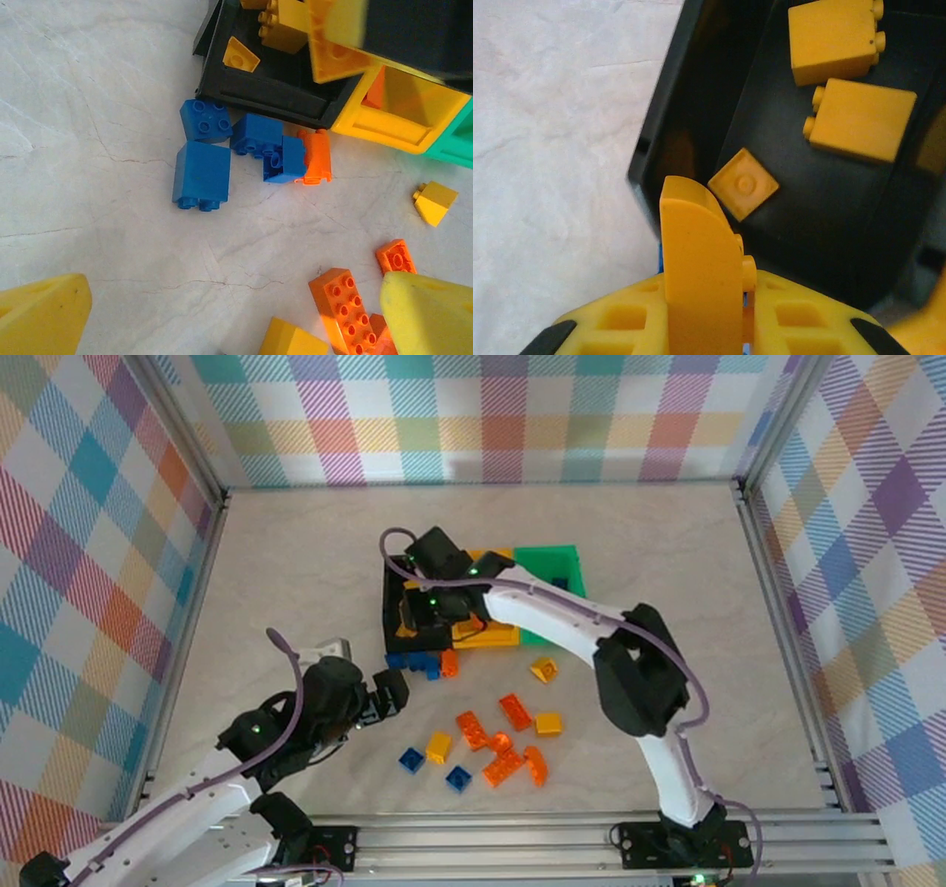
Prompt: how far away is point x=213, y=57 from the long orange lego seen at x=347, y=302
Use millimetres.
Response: 214 mm.

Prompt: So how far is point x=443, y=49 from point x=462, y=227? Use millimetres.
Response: 327 mm.

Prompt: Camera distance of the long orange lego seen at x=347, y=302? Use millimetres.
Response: 234 mm.

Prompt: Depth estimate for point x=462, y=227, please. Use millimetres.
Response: 347 mm.

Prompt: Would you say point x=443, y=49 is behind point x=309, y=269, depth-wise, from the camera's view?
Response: No.

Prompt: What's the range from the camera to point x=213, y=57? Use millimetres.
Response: 192 mm.

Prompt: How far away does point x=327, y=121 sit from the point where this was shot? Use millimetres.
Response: 243 mm.

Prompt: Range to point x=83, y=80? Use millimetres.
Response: 205 mm.

